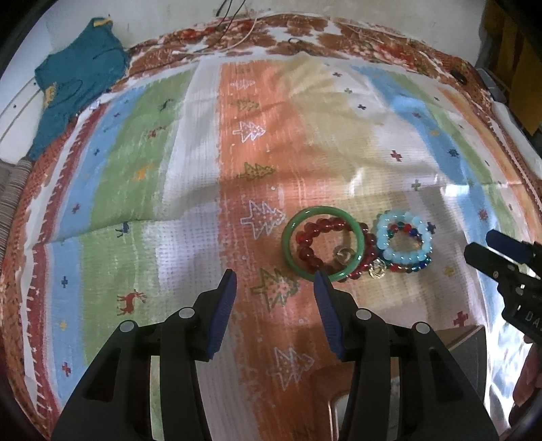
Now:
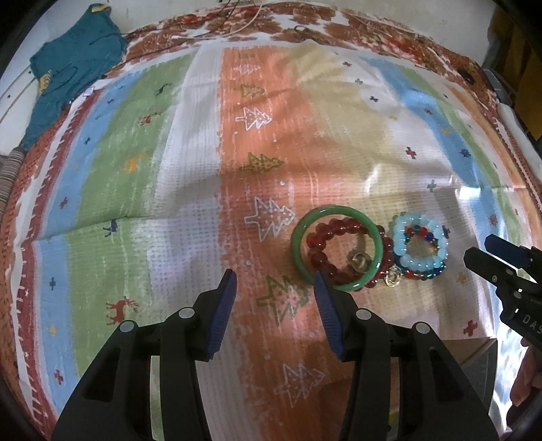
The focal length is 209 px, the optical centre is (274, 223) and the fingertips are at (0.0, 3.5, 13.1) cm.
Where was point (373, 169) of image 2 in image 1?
[357, 172]
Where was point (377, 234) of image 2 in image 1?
[359, 230]
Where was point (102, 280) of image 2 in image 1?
[113, 276]
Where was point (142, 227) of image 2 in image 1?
[151, 227]
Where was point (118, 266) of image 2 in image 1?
[129, 263]
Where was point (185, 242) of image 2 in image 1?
[189, 240]
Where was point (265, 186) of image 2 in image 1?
[258, 191]
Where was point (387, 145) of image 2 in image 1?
[372, 150]
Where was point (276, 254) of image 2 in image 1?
[269, 250]
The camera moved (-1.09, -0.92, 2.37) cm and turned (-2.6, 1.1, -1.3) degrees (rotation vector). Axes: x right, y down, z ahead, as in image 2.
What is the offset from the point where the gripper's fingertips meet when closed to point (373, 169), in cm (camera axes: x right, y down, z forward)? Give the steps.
Match in image 1: (357, 172)
Lens distortion: too large to triangulate
Depth by eye ≈ 18.7 cm
Right of the camera ≈ 9.9 cm
Down from the camera ≈ -5.4 cm
Offset = (right, down, depth) − fingertips = (9.9, -5.4, 18.7) − (0.0, 3.5, 13.1) = (9.9, -8.9, 5.6) cm
Would the fingertips close on that exact spot? no
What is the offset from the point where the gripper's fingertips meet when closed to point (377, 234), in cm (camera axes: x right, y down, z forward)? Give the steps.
Match in image 1: (359, 230)
Lens distortion: too large to triangulate
Depth by eye ≈ 15.4 cm
Right of the camera ≈ 8.3 cm
Down from the camera ≈ 0.9 cm
Offset = (right, down, depth) − fingertips = (8.3, 0.9, 15.4) − (0.0, 3.5, 13.1) = (8.3, -2.6, 2.3) cm
Would the fingertips close on that exact spot? no
